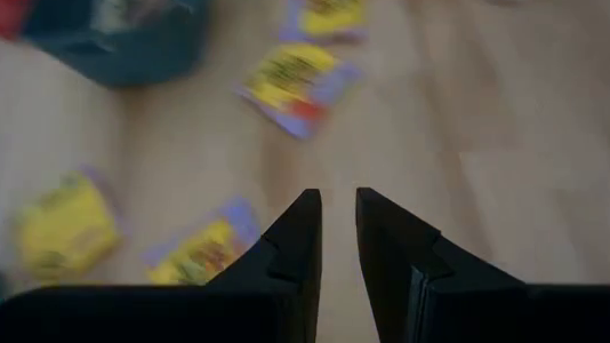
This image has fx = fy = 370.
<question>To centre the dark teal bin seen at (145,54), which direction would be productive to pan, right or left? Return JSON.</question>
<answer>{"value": "left"}</answer>
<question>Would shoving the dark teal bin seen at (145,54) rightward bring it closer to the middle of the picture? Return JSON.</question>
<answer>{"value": "yes"}</answer>
